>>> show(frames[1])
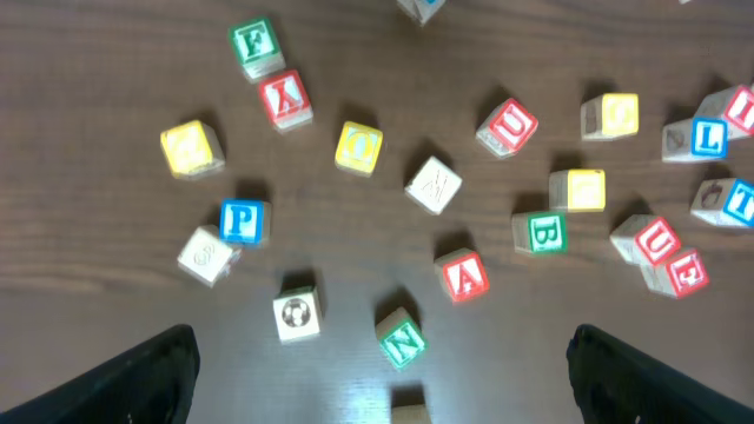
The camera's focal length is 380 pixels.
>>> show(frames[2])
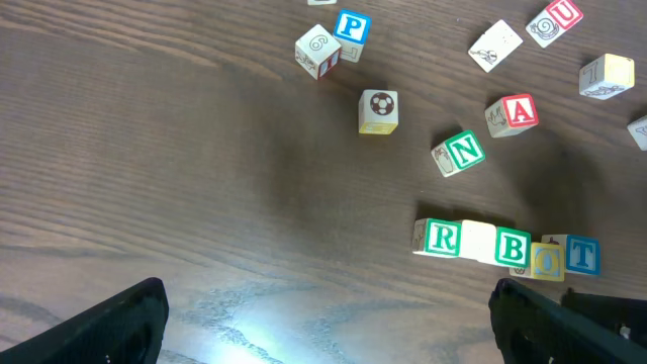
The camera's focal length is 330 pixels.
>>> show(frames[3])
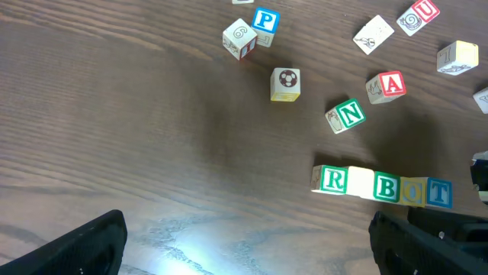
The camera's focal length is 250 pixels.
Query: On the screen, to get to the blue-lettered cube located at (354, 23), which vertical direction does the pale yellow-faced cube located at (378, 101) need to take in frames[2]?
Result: up
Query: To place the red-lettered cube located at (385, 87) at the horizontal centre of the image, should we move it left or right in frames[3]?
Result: left
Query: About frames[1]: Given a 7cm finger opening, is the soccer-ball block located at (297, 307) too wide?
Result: nope
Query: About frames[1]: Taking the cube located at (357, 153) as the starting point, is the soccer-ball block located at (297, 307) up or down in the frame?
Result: down
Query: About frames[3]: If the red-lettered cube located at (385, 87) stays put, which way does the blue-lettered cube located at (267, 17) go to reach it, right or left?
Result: right
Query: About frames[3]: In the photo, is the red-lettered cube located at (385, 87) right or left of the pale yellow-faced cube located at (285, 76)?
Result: right
